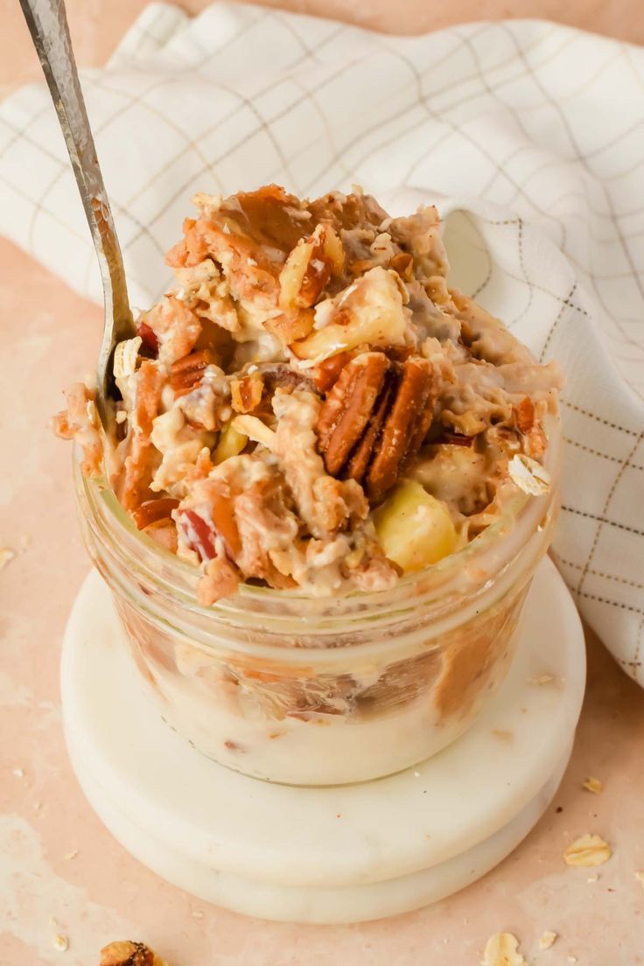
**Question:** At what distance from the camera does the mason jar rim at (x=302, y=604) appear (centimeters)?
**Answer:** Looking through the camera, the mason jar rim at (x=302, y=604) is about 30.1 centimeters away.

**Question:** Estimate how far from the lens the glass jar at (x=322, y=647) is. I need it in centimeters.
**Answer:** From where the picture was taken, the glass jar at (x=322, y=647) is about 31.2 centimeters away.

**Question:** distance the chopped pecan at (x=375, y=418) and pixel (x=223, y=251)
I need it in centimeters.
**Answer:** The estimated distance from pixel (x=223, y=251) to the chopped pecan at (x=375, y=418) is 4.2 centimeters.

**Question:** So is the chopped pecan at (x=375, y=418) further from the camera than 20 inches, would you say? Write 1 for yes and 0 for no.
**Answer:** 0

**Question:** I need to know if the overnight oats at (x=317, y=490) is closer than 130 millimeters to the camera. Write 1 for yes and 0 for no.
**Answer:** 0

